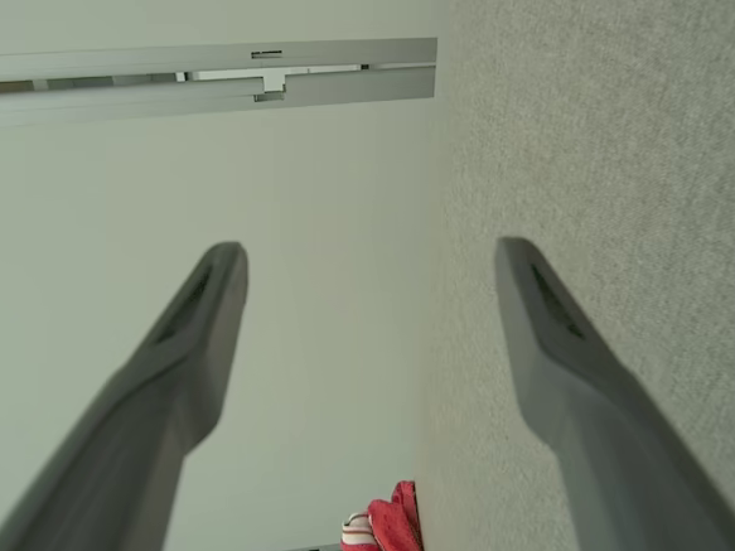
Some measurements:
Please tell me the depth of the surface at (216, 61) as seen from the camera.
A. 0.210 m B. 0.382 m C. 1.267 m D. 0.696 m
D.
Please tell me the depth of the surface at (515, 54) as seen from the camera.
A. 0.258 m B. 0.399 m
A.
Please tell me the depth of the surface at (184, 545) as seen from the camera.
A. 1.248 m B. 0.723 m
A.
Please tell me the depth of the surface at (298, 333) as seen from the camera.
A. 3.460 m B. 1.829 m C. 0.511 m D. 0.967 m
D.
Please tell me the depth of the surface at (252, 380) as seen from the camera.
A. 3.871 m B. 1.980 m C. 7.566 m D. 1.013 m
D.
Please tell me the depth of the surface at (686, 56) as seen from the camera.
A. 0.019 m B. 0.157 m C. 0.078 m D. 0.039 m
B.
